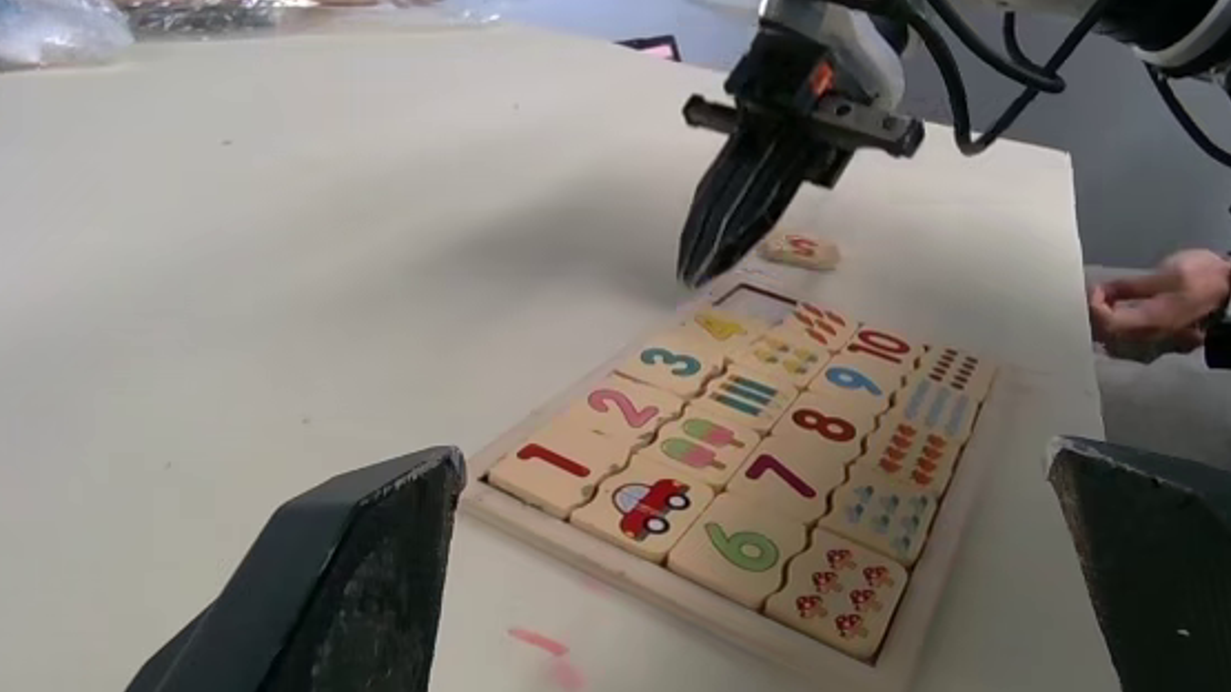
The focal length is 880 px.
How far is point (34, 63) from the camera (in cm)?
49.4
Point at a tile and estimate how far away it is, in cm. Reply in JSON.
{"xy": [737, 553], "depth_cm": 22.8}
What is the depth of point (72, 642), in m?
0.17
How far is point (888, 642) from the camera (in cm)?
21.3
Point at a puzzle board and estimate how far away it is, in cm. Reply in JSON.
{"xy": [761, 471], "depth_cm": 26.2}
